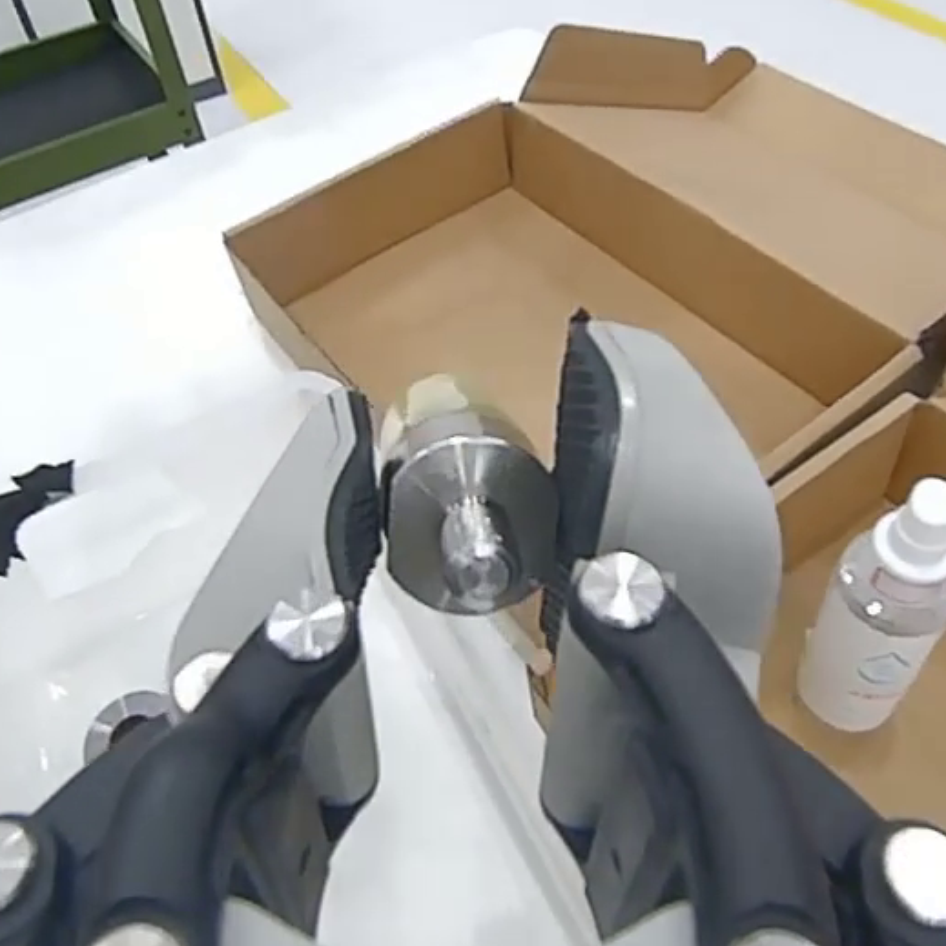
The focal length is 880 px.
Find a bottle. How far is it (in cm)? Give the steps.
Location: (881, 616)
Edge pixels: (831, 575), (945, 632)
Size in pixels = √((945 - 831)² + (632 - 575)²) = 127 px
Actual size ≈ 4.1 cm
Distance = focal length × actual size / size in pixels = 880 × 4.1 / 127 = 28.4 cm
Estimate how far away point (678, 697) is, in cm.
7.9
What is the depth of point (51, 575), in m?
0.382
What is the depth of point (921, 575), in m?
0.268
